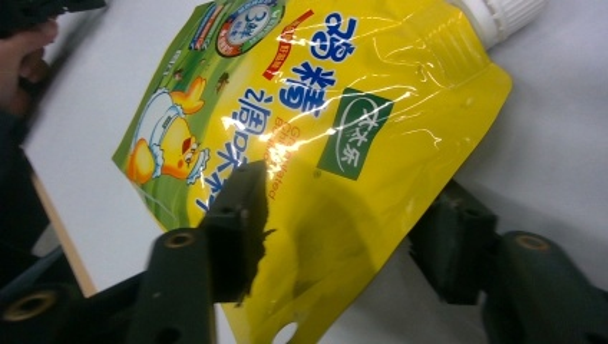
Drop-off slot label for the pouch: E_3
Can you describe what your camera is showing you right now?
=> A shiny yellow and green pouch with Chinese writing and a white cap lies on a pale surface. My dark gripper fingers are at the bottom of the view, around the pouch. Part of a person's hand and a dark object are visible at the upper left.
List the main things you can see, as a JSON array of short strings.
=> ["yellow and green pouch", "white cap", "black gripper fingers", "pale surface", "part of a person's hand"]
Quick one: the white screw cap seen at (504, 16) nearer the lens than pixel (346, 29)?
=> Yes.
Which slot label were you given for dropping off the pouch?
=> Slot E_3
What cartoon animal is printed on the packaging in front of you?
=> A yellow cartoon chick or chicken is printed on it.
Which is closer to the camera if you compare pixel (495, 310) and the pouch seen at (323, 121)?
=> Pixel (495, 310).
